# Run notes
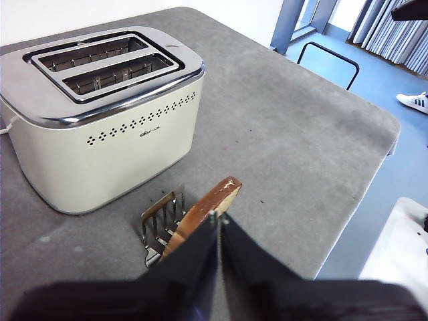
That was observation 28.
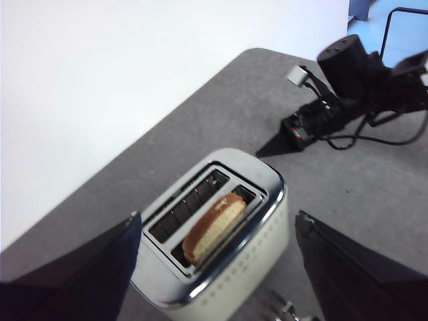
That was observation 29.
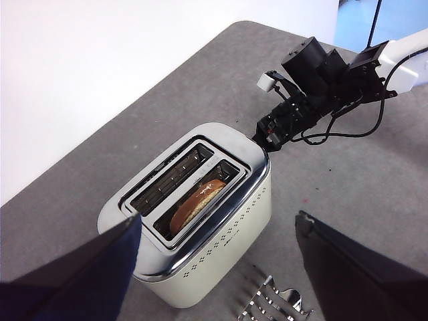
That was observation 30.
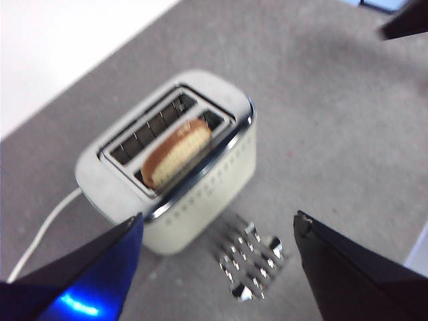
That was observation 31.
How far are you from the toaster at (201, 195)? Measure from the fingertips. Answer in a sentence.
The toaster at (201, 195) is located 0.280 meters from the end effector's fingertips.

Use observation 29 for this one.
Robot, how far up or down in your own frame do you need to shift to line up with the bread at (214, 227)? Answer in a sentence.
The vertical component of the bread at (214, 227)'s offset from the gripper axis, in the wrist image, is 0.138 meters down.

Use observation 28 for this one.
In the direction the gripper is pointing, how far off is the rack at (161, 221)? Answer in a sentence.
The fingertips would draw level with the rack at (161, 221) after a forward move of 0.273 meters.

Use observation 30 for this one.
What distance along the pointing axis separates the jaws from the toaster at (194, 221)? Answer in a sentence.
Along the gripper's pointing direction, the toaster at (194, 221) lies ahead of the fingertips by 0.226 meters.

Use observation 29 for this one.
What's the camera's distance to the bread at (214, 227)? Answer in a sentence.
The depth at the bread at (214, 227) is 0.377 meters.

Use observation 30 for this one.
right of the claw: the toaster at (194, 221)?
No

